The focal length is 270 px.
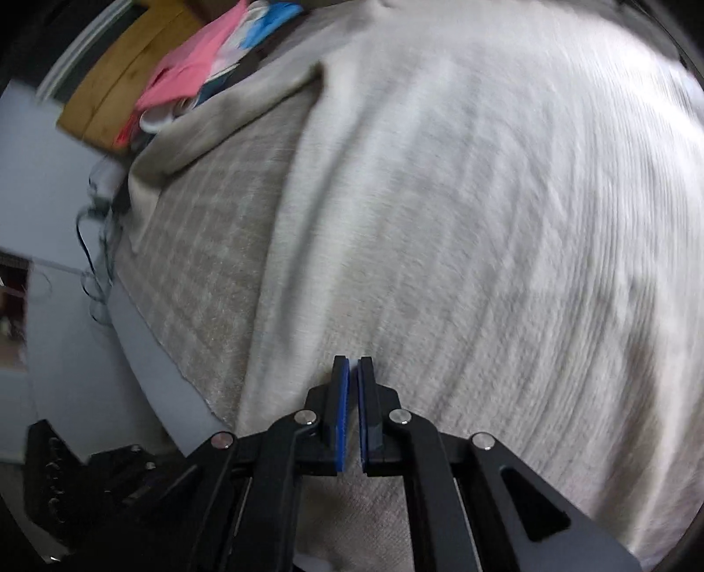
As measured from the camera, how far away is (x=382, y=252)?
132 mm

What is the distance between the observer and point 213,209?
0.690ft

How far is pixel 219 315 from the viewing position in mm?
178

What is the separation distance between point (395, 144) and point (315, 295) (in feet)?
0.325

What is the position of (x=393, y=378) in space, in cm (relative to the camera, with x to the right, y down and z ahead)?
(1.9, 3.8, 11.7)

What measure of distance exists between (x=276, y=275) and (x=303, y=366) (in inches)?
2.17

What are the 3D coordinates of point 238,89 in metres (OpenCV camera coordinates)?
(-0.113, -0.203, 0.195)

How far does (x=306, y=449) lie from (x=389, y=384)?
2.22 inches

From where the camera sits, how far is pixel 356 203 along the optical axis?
140 millimetres

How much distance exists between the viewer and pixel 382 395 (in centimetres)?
9.3

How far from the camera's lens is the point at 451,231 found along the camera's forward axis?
119 millimetres

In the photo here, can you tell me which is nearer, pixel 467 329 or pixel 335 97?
pixel 467 329

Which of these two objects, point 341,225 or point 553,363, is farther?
point 341,225

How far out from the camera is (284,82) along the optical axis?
192 mm

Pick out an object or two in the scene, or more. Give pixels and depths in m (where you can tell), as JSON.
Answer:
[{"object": "wooden board", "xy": [115, 88]}, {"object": "sweater", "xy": [483, 220], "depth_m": 0.113}]

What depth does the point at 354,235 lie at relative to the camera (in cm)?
13.9
